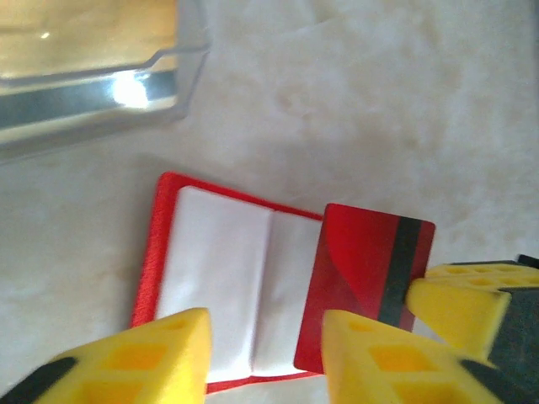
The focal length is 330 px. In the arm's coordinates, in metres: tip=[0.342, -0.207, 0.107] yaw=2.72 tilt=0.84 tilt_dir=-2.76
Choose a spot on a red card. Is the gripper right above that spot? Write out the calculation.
Red card: at (362, 252)
Going straight down, the gripper lands at: (160, 291)
Error right in the image: about 0.076 m
Error up in the image: about 0.019 m
Image right, in the arm's axes = (cos(yaw), sin(yaw)) = (cos(2.72), sin(2.72)) = (-0.912, 0.409)
Image up, in the arm's axes = (-sin(yaw), cos(yaw)) = (-0.409, -0.912)
Move = error right * image right + error up * image up = 0.076 * (-0.912, 0.409) + 0.019 * (-0.409, -0.912) = (-0.077, 0.014) m
New position = tip + move = (0.342, -0.207) + (-0.077, 0.014) = (0.265, -0.193) m
Distance to move = sqrt((-0.077)^2 + 0.014^2) = 0.078 m
Lined up (within 0.02 m)? 0.078 >= 0.02, so no
